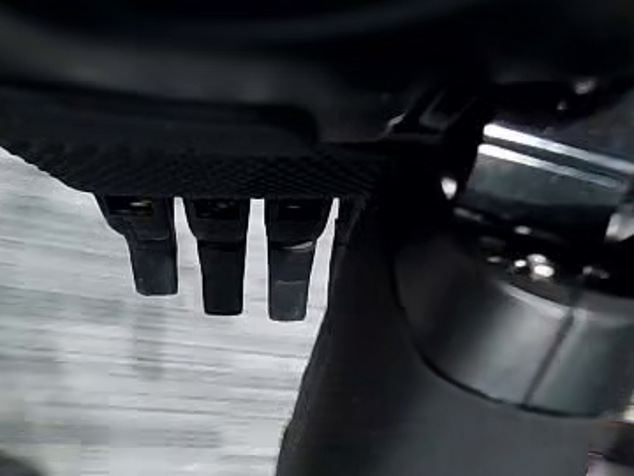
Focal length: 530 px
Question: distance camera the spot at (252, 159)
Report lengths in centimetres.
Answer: Around 7.3 cm.

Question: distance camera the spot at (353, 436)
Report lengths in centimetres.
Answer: Around 6.1 cm.

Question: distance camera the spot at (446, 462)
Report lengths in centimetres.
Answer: Around 5.7 cm.

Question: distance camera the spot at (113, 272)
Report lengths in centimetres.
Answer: Around 54.6 cm.

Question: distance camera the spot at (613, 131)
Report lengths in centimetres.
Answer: Around 5.8 cm.

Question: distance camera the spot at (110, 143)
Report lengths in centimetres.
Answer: Around 6.6 cm.

